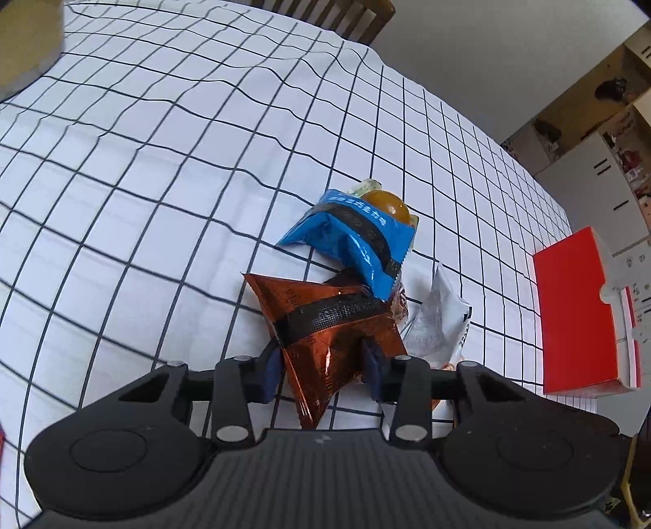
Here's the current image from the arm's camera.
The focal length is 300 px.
Compare pixel <108, 74> with pixel <341, 346>: which one is closer to the camera?
(1) pixel <341, 346>
(2) pixel <108, 74>
(1)
Say which is more distant from the camera: pixel <131, 317> or pixel <450, 296>.
(1) pixel <450, 296>
(2) pixel <131, 317>
(1)
How far does pixel <415, 180> lie from the point of view of this shot?
(1) 172 millimeters
(2) 296 millimeters
(2)
Guess how far pixel <554, 159> is from the lens.
(1) 1108 millimeters
(2) 1880 millimeters
(2)
Checking: how far is pixel <415, 180> from pixel <164, 224>?
(1) 906 millimeters
(2) 241 millimeters
(3) 1758 millimeters
(4) 467 millimeters
(2)
what depth is pixel <164, 224> at
(1) 360 millimeters
(2) 174 millimeters
(3) 84 millimeters
(4) 745 millimeters
(2)
How far is pixel <341, 346> from pixel <108, 74>?
(1) 311 millimeters
(2) 147 millimeters
(3) 452 millimeters
(4) 214 millimeters
(1)
